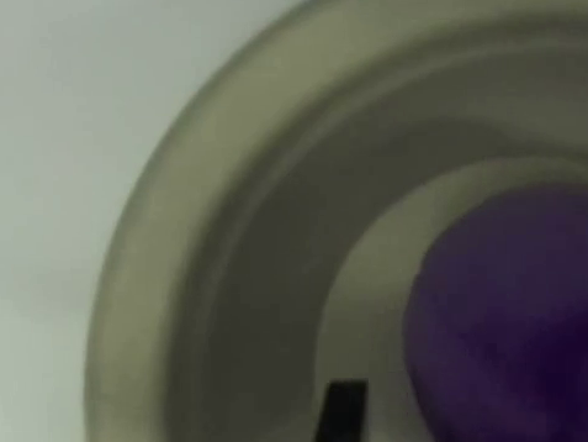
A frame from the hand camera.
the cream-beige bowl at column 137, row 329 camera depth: 153 millimetres.
